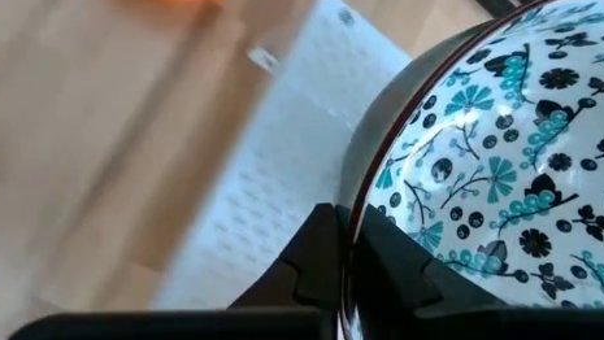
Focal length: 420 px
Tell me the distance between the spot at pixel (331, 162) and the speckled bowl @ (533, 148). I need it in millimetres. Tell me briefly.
It's about 134 millimetres.
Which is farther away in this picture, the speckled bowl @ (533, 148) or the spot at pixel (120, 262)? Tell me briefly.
The spot at pixel (120, 262) is the farther one.
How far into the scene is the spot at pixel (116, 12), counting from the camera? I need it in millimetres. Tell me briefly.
It's 340 millimetres away.
